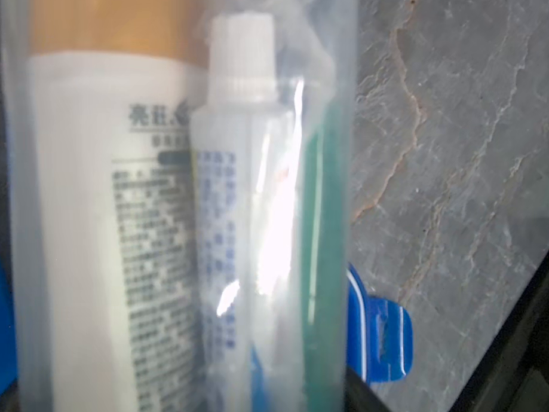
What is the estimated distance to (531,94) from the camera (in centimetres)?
28.4

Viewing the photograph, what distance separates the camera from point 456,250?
240mm

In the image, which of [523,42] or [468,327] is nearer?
[468,327]

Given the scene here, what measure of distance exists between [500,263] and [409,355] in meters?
0.09

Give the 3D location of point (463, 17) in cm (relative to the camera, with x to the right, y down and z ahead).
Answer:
(10.9, -10.7, 25.9)

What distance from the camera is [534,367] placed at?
256mm

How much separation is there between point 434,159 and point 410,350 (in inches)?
3.61

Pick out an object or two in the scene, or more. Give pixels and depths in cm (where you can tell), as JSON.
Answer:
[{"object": "green-handled brush", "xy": [318, 224]}, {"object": "toothpaste tube", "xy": [235, 163], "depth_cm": 6.1}, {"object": "cream bottle", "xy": [111, 163], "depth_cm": 5.6}]

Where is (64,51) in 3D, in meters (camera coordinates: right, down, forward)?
(-0.031, -0.022, 0.053)

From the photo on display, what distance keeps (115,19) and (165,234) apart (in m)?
0.03

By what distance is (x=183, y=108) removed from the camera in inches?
2.42

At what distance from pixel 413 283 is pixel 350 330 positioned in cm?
5.1

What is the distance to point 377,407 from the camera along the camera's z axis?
8.7 centimetres

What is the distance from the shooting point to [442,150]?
24.0 cm

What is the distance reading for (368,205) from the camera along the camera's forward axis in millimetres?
212

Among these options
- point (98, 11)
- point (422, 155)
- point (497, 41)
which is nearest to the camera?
point (98, 11)

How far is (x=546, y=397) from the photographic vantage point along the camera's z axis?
25.8 centimetres

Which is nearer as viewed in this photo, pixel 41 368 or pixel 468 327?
pixel 41 368
